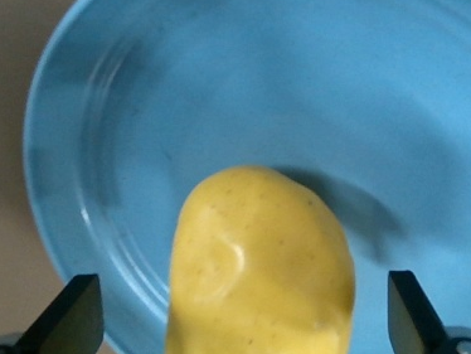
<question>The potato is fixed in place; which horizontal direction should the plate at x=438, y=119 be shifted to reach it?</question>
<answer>Left.</answer>
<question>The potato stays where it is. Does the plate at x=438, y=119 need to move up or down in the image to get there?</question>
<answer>Down.</answer>
